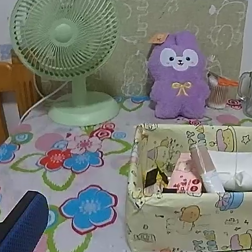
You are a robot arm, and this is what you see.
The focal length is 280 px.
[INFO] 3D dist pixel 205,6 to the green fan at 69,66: 38.7 centimeters
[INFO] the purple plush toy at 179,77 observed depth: 61.1 centimeters
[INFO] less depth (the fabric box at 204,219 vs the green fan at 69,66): the fabric box
